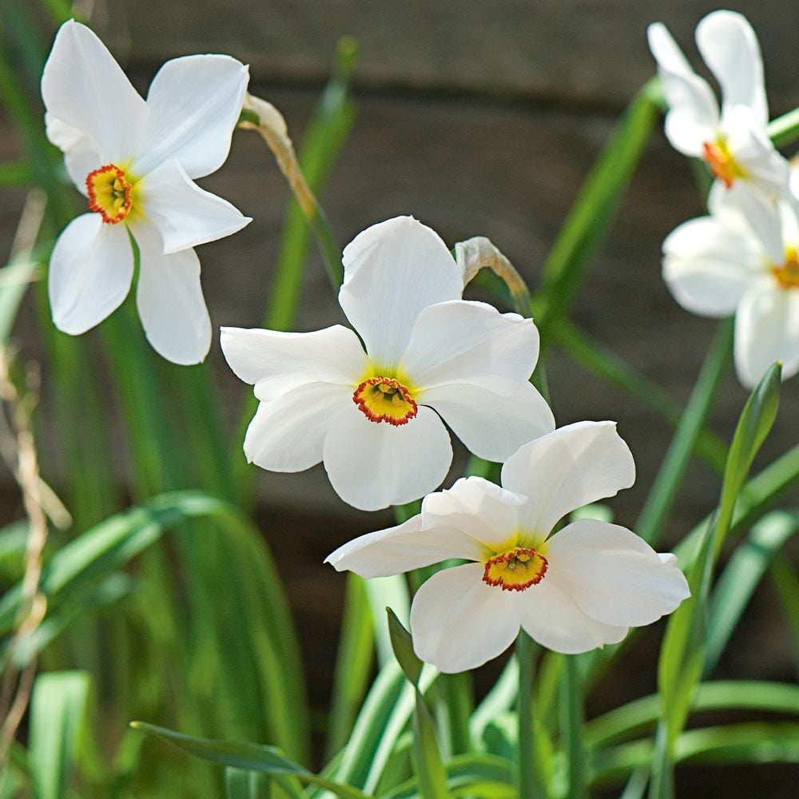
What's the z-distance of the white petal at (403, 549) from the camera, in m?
0.238 metres
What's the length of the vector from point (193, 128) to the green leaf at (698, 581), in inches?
5.0 inches
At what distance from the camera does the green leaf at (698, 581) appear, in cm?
28.9 centimetres
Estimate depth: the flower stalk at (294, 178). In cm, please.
27.4 centimetres
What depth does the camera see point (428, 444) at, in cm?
24.3 centimetres
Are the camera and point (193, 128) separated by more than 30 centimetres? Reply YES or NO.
NO
